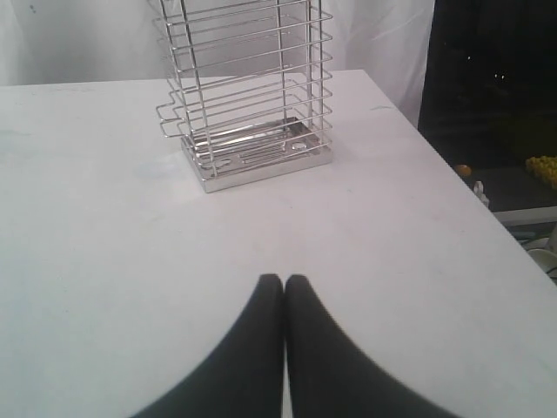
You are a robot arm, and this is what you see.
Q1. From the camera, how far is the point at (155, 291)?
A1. Maybe 338mm.

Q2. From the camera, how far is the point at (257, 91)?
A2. Maybe 664mm.

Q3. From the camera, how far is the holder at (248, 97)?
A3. Maybe 630mm.

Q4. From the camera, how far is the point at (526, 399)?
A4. Maybe 267mm.

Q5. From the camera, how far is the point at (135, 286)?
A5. Maybe 342mm.

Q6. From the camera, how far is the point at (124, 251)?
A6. Maybe 376mm.

